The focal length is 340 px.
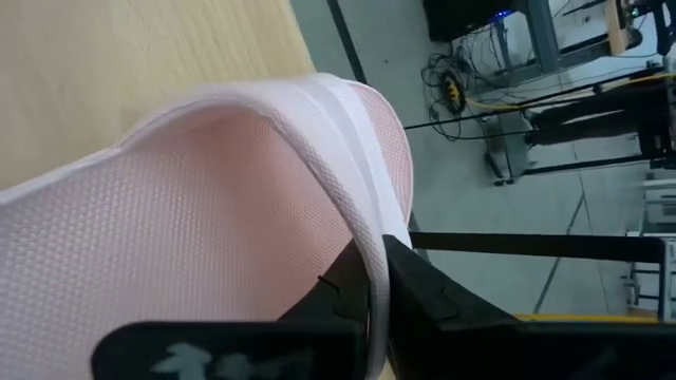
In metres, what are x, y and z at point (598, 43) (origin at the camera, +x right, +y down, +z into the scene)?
(1.405, -0.807, 1.836)

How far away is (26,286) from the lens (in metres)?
0.103

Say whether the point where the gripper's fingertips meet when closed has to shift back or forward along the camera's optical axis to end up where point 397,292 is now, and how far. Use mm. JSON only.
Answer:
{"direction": "back", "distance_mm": 30}

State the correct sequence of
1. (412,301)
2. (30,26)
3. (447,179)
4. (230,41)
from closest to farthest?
(412,301) < (30,26) < (230,41) < (447,179)

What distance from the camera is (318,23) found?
142.6 cm

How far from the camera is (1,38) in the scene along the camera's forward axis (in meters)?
0.107

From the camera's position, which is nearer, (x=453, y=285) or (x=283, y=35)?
(x=453, y=285)

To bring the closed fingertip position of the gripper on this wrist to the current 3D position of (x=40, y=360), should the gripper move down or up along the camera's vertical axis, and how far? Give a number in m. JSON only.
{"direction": "down", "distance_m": 0.033}

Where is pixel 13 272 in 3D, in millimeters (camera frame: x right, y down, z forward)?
(-97, 24, 101)

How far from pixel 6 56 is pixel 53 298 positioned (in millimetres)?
78

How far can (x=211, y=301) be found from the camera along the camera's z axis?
0.132m

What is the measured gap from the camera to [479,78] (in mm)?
2334

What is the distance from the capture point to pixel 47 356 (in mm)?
105

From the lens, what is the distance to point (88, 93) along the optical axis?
0.396ft

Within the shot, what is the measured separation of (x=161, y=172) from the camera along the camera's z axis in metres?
0.123

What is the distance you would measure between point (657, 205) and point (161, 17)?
20.749 ft

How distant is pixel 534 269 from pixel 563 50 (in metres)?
1.770

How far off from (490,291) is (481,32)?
1702mm

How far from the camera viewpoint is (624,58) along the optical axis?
6.723 ft

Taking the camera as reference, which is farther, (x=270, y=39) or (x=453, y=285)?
(x=270, y=39)

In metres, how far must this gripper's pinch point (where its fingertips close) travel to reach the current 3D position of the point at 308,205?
0.043

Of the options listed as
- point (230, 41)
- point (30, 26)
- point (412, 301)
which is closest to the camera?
point (412, 301)

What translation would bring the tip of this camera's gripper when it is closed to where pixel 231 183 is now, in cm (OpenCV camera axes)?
(-5.3, -2.2, 2.7)

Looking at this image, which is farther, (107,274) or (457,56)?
(457,56)

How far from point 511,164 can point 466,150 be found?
1.422 ft

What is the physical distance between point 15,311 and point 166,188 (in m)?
0.055

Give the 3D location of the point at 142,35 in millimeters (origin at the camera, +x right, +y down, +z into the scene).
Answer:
(-78, -62, 134)
